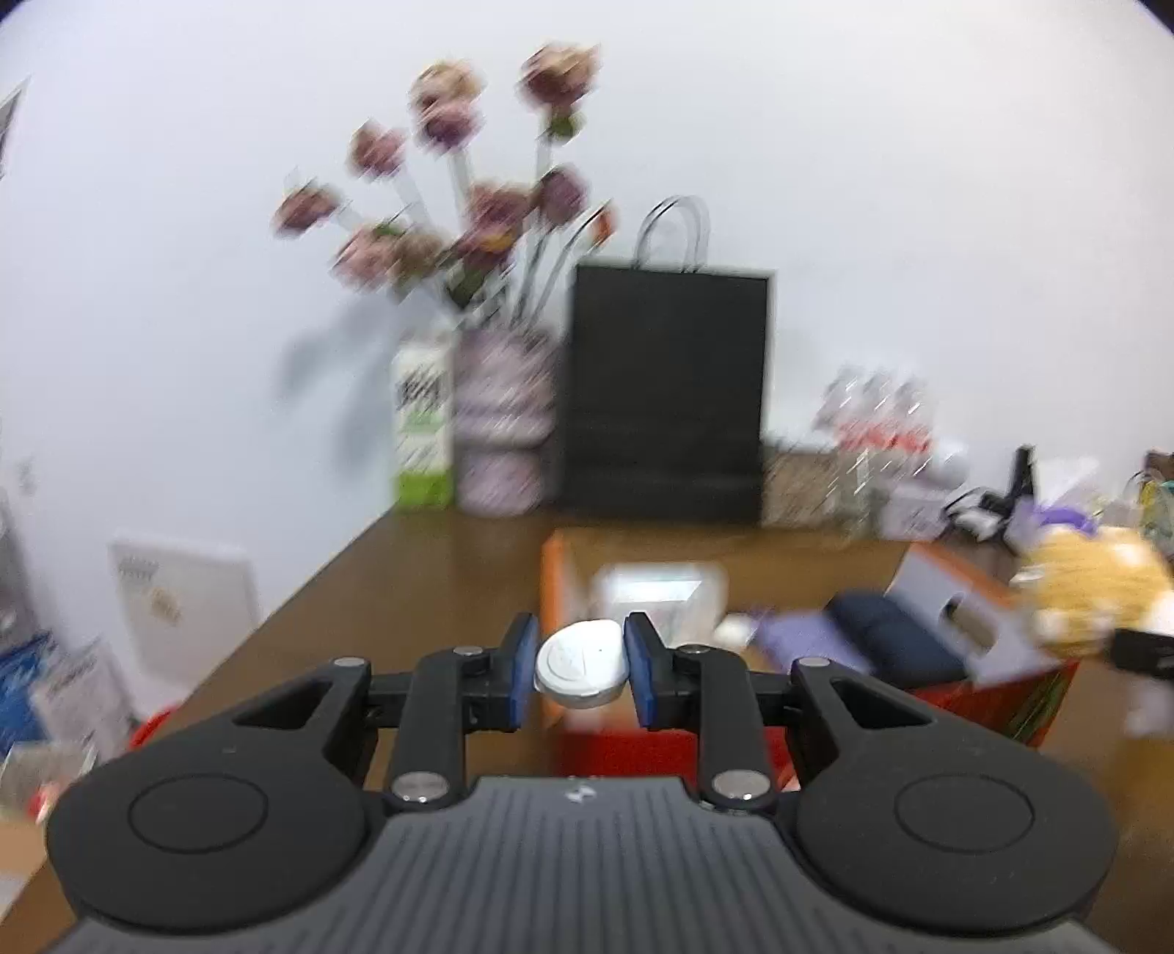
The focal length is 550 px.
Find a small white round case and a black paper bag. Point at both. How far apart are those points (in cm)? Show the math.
Small white round case: at (582, 665), depth ≈ 13.3 cm
Black paper bag: at (665, 397), depth ≈ 67.1 cm
Gap in the image plane ≈ 19.0 cm
Depth gap = 67.1 − 13.3 = 53.8 cm
Distance = √(gap in the image plane² + depth gap²) = √(19.0² + 53.8²) = 57.1 cm
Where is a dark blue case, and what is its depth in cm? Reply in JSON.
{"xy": [896, 639], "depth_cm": 33.9}
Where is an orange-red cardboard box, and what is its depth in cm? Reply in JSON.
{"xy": [636, 752], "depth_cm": 20.6}
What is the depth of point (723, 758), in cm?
6.6
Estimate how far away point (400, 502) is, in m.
0.72
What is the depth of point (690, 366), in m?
0.66
